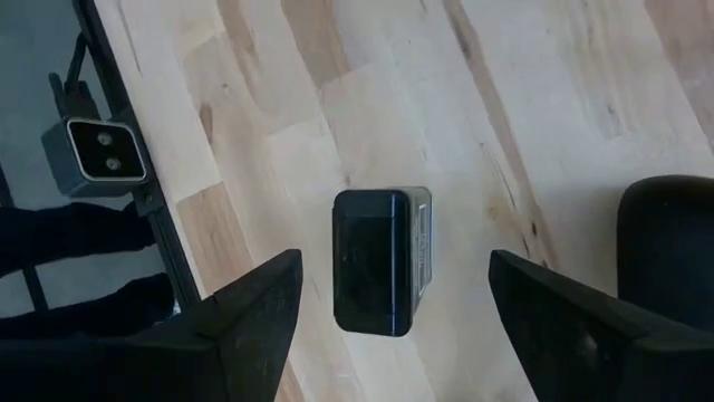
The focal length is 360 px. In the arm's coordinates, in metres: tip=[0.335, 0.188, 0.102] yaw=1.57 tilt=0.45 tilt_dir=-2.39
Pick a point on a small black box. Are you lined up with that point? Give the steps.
Small black box: at (379, 260)
Going straight down, the gripper lands at: (420, 245)
Gap right in the picture ~ -0.014 m
Gap up in the picture ~ -0.004 m
Picture right, in the arm's axes = (cos(yaw), sin(yaw)) = (cos(1.57), sin(1.57)) = (0.001, 1.000)
Picture up, in the arm's axes = (-sin(yaw), cos(yaw)) = (-1.000, 0.001)
Move = gap right * picture right + gap up * picture up = -0.014 * (0.001, 1.000) + (-0.004) * (-1.000, 0.001) = (0.004, -0.014) m
New position = tip + move = (0.335, 0.188) + (0.004, -0.014) = (0.339, 0.174) m
Distance to move = sqrt(0.004**2 + (-0.014)**2) = 0.015 m
Lined up (within 0.02 m)? 0.015 < 0.02, so yes
